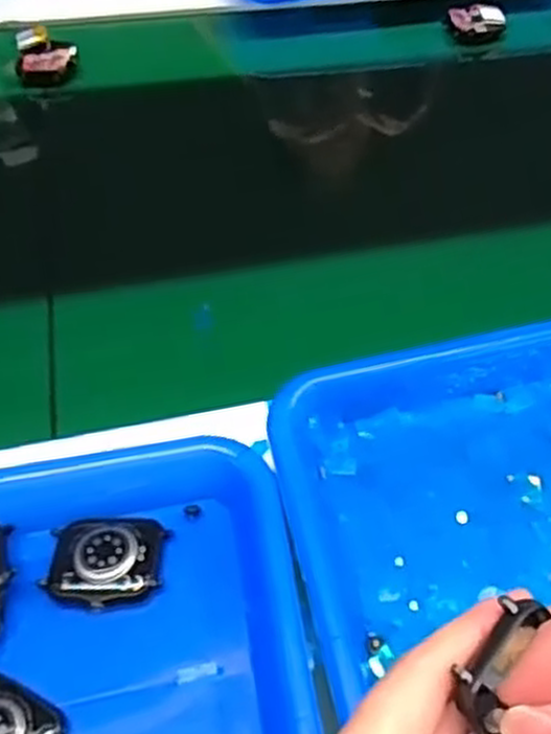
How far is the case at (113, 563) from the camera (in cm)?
33.5
